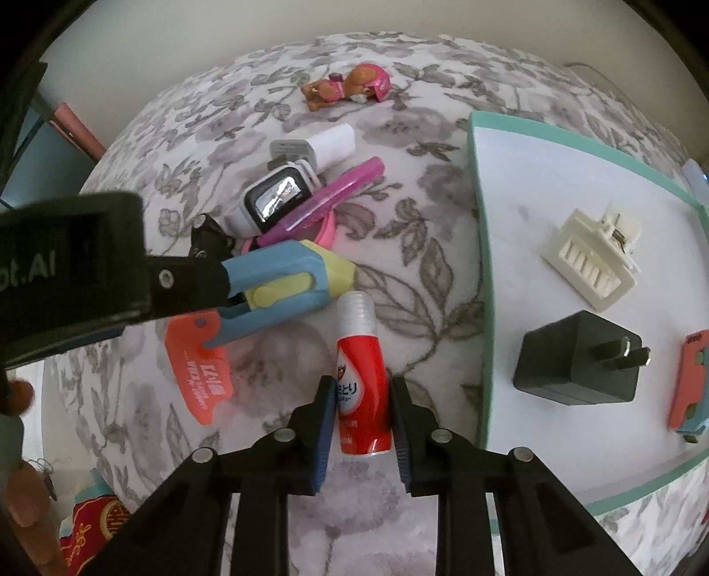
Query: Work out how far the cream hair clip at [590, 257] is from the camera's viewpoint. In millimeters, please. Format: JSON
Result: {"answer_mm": 110}
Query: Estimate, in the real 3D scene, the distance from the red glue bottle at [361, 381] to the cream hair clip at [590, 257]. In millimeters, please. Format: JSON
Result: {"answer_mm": 141}
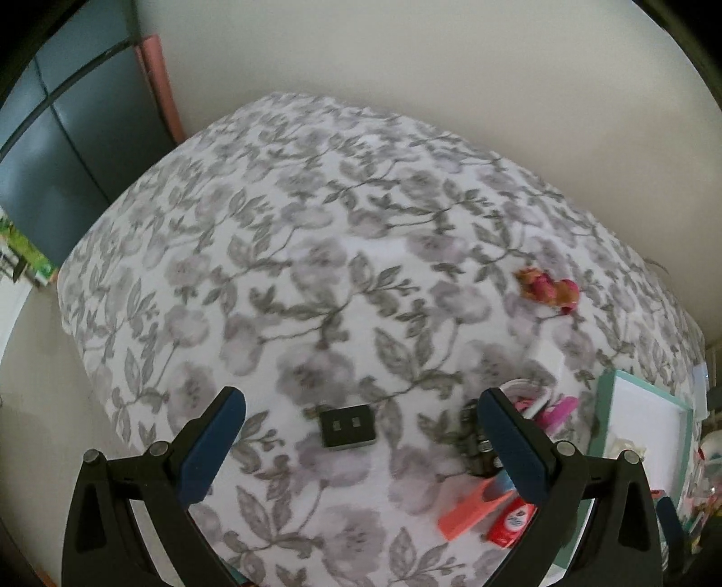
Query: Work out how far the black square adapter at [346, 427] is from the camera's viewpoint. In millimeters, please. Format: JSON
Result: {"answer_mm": 180}
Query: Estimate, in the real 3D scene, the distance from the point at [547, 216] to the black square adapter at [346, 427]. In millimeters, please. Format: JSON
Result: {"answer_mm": 408}
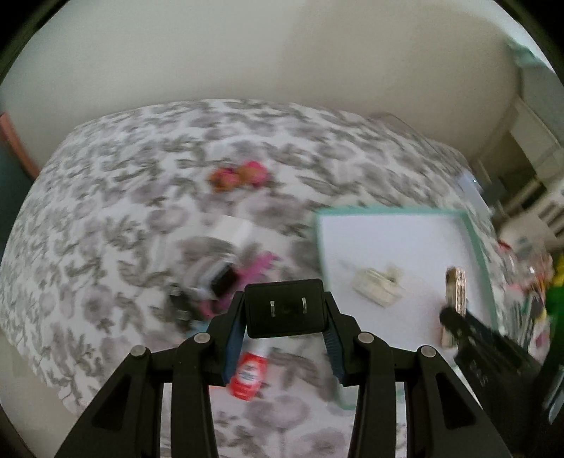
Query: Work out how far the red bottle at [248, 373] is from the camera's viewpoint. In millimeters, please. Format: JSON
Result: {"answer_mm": 186}
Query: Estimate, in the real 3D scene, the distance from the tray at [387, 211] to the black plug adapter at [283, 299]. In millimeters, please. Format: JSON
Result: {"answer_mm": 236}
